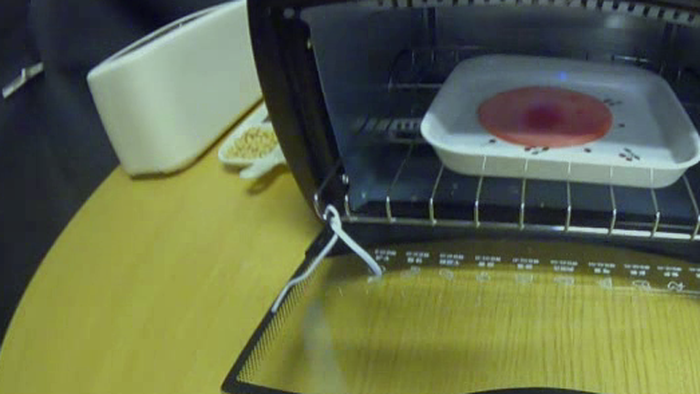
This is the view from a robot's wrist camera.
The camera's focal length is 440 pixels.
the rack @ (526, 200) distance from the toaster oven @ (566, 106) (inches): 3
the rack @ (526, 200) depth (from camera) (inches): 8
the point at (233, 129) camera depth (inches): 19
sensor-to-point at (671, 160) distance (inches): 7
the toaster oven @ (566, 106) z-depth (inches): 9
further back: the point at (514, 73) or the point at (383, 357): point at (514, 73)
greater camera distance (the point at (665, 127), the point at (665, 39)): point at (665, 39)
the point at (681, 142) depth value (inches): 7
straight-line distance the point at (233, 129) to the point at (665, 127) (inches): 17
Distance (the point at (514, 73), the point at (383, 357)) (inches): 8
